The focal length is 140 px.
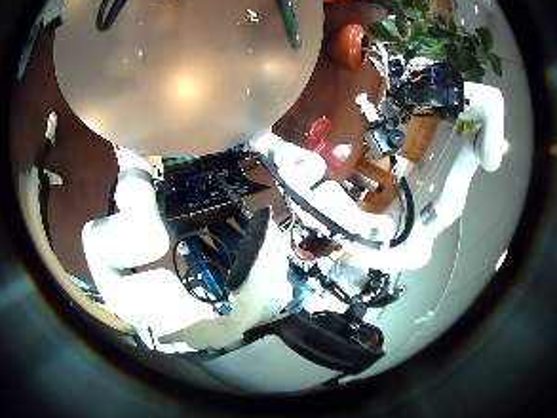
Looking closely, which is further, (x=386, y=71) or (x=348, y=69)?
(x=348, y=69)

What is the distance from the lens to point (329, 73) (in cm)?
133.5

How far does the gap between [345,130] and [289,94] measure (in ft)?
11.067

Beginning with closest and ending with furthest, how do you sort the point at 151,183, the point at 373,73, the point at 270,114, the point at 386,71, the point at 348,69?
the point at 386,71 < the point at 151,183 < the point at 270,114 < the point at 348,69 < the point at 373,73

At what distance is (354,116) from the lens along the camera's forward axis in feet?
9.803

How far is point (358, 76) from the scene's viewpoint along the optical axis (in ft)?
6.274

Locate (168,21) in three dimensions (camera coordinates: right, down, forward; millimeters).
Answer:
(-233, -315, 57)

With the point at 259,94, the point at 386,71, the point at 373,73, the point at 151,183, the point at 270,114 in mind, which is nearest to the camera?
the point at 386,71

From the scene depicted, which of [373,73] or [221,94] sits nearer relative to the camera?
[221,94]

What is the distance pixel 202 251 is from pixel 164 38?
0.847 metres

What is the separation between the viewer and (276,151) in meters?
0.462

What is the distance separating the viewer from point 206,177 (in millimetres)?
475

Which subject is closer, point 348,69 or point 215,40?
point 215,40

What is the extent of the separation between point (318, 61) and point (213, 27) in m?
1.779

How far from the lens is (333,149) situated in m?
1.555

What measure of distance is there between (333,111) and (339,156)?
1.289 m

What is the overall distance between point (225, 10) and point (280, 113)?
0.393m

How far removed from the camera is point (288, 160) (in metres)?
0.422

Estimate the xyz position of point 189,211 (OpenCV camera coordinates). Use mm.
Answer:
(-251, 29, 394)

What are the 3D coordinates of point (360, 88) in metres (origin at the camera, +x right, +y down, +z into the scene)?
(2.079, -2.556, 2.279)

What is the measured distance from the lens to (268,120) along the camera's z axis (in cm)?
44.0

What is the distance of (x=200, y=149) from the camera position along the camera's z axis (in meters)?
0.355

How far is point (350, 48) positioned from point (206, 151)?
1820 millimetres
